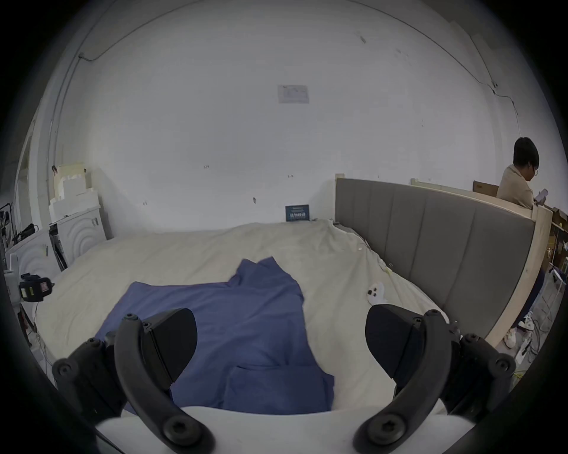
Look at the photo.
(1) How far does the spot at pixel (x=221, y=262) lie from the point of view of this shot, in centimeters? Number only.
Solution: 67.7
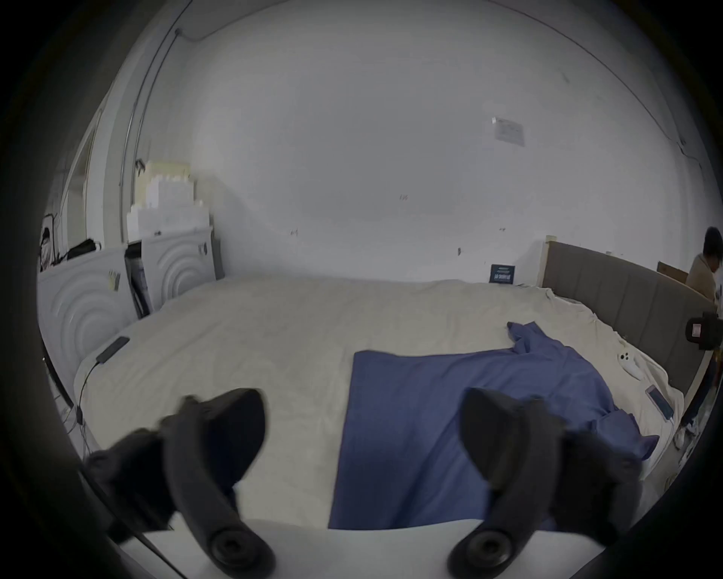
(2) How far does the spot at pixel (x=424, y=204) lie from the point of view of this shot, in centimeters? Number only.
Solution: 108.6
